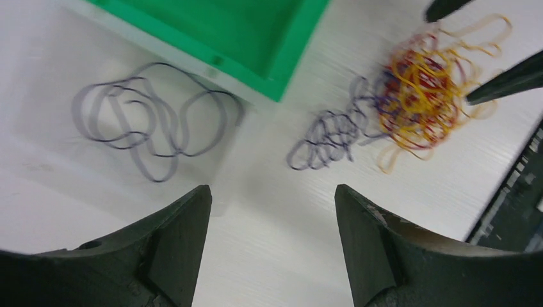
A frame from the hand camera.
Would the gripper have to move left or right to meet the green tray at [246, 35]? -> left
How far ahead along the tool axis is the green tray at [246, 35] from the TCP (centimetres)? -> 18.2 centimetres
